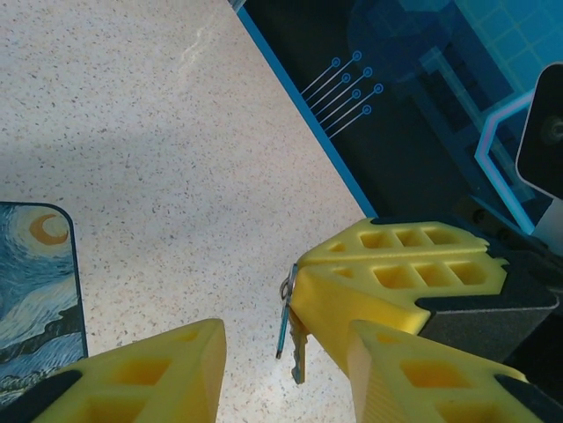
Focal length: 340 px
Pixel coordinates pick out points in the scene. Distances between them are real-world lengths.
**Kindly provide the distance between point [381, 15] and point [21, 325]. No need to be exact.**
About 26 in.

**Is point [463, 65] at a shallower depth than point [52, 257]? Answer yes or no.**
no

**Tell me how far into the scene point [277, 116] sits, measured from the camera. No need to be exact.**
Around 23 in.

**Which sits in front relative to the camera, point [171, 209] or point [21, 325]?**
Pretty sure it's point [21, 325].

**Could you estimate how far point [381, 15] is from the camera? No need to be exact.**
Point [381, 15] sits about 23 in away.

**I want to know how far point [266, 307] is from the camera. No need to be exact.**
Looks like 15 in.

